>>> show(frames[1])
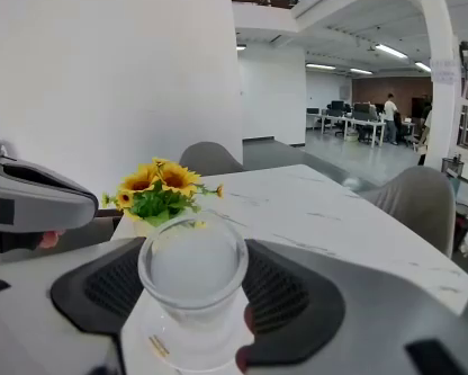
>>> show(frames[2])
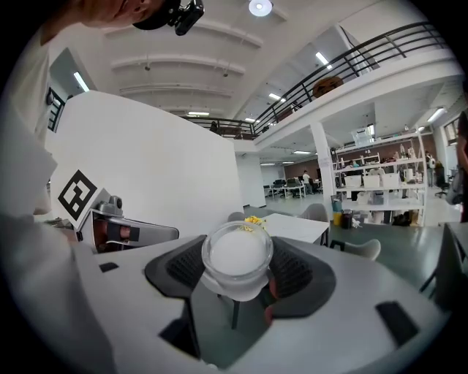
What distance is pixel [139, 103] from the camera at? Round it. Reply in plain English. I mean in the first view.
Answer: Close to 1.0m.
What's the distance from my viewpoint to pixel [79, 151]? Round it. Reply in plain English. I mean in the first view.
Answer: The depth is 0.9m.
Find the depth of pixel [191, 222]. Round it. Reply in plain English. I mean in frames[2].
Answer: About 1.5m from the camera.
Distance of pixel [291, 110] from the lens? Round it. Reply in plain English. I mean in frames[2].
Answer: 2.8m from the camera.
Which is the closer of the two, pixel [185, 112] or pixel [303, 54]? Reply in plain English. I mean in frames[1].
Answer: Pixel [185, 112], by the look of it.
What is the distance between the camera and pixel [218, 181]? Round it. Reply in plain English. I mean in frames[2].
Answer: About 1.8m.
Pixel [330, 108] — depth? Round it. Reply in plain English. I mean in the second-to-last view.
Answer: It's 5.3m away.
